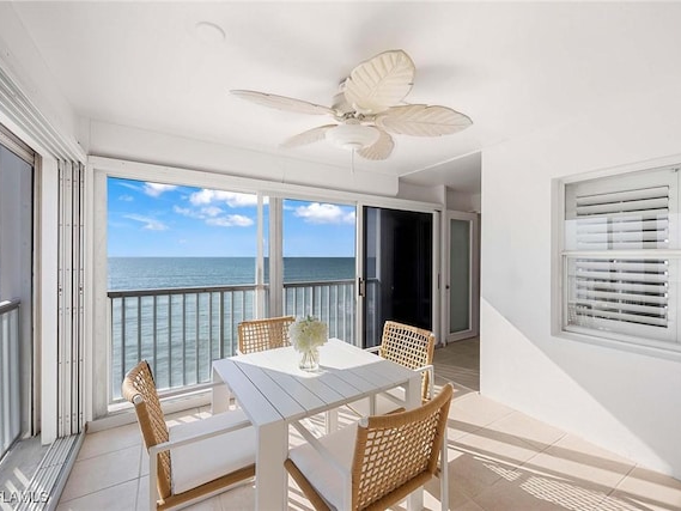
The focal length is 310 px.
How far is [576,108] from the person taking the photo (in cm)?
220

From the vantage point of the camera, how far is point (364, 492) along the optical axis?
1126 millimetres

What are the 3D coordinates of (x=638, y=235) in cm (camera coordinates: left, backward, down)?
(-213, -219, -14)

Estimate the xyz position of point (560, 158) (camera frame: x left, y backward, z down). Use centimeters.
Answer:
(-176, -246, -77)

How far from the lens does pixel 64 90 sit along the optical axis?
2.03m

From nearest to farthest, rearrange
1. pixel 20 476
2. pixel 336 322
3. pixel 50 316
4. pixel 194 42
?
pixel 194 42, pixel 20 476, pixel 50 316, pixel 336 322

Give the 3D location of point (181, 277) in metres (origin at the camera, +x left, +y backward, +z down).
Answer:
(5.91, -11.85, 0.81)

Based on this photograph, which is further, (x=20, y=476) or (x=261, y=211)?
(x=261, y=211)

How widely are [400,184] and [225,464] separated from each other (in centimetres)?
381

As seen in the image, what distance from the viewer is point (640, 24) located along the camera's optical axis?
4.57 ft

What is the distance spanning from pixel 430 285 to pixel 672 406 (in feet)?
9.03

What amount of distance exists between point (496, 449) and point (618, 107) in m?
2.55

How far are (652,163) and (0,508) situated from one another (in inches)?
166

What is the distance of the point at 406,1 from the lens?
4.17 feet

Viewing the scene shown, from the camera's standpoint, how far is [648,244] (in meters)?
2.14

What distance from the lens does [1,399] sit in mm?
1949

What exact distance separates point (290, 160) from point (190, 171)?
1.00 m

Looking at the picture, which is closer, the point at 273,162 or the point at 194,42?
the point at 194,42

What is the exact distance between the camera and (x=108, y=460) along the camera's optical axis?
7.12ft

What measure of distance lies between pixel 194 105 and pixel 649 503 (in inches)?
147

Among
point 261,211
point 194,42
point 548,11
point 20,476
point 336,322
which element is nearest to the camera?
point 548,11

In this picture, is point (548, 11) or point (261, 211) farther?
point (261, 211)

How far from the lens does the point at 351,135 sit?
5.84 feet
